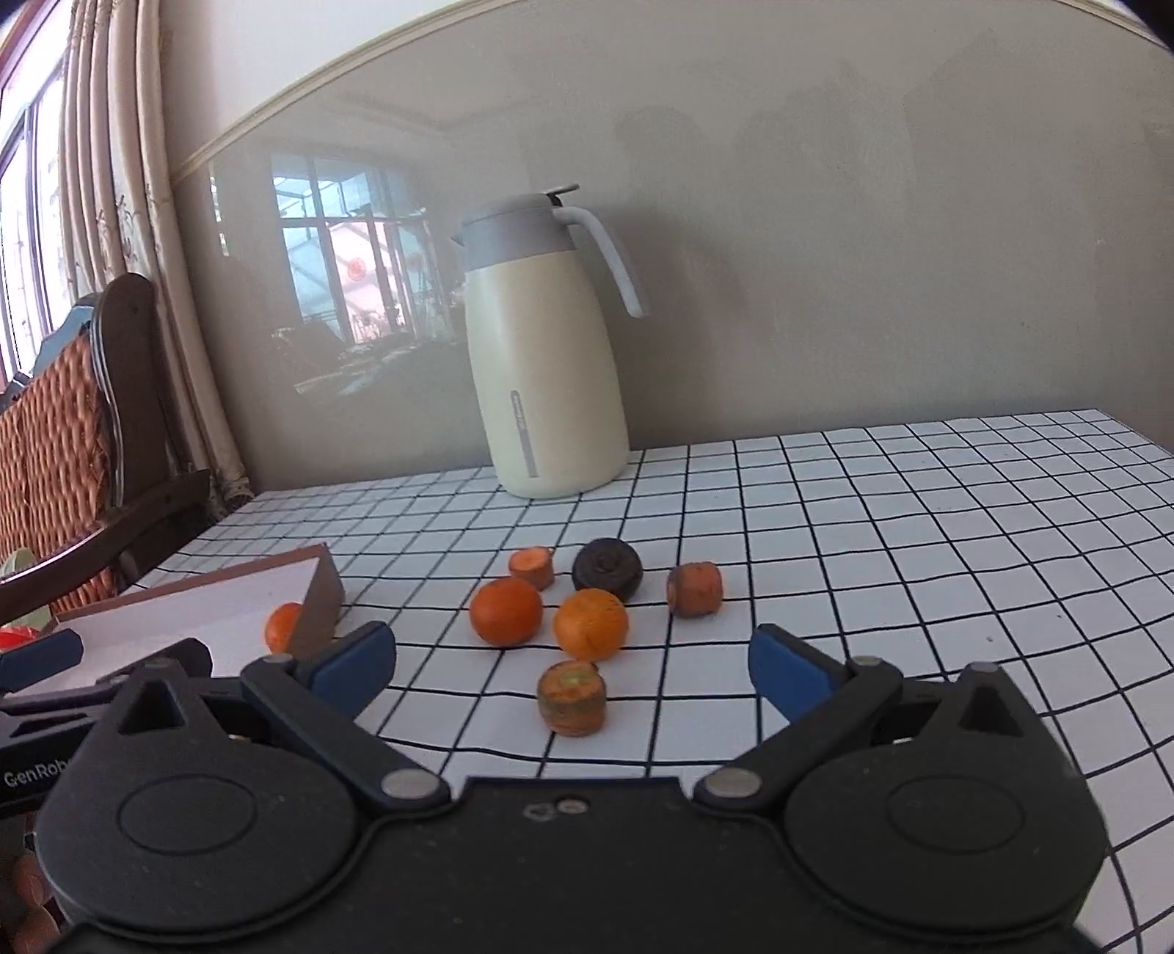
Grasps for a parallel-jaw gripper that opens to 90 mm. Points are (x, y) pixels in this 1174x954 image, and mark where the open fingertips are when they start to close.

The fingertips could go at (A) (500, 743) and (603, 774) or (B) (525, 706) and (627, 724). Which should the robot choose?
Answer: B

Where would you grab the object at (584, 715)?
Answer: [[521, 721], [630, 693]]

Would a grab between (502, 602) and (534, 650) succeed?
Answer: Yes

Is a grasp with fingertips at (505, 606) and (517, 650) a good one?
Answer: Yes

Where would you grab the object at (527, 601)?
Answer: [[454, 644], [566, 607]]

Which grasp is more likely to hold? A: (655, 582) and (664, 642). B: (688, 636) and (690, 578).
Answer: B

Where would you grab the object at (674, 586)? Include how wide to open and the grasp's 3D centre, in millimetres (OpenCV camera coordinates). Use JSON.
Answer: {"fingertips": [[663, 580], [749, 618]], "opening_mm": 66, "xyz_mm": [73, 56, 300]}

